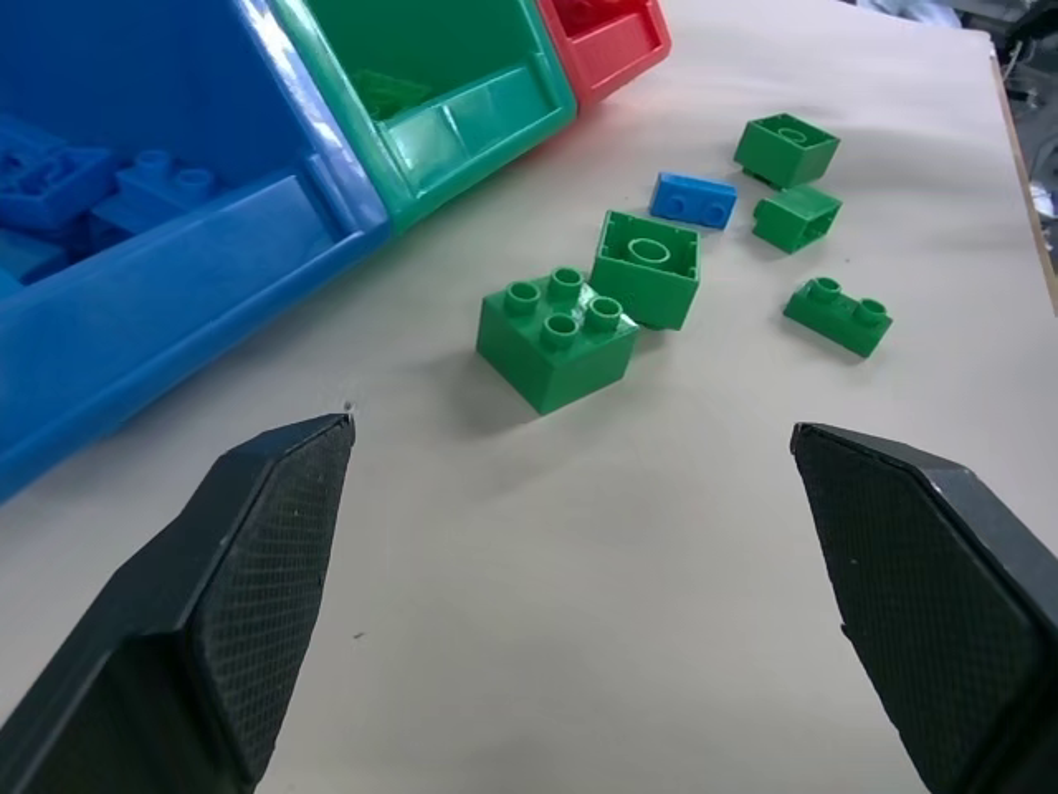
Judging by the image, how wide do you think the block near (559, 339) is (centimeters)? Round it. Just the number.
4

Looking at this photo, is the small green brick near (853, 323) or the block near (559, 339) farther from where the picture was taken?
small green brick

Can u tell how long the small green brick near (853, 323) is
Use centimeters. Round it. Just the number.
3

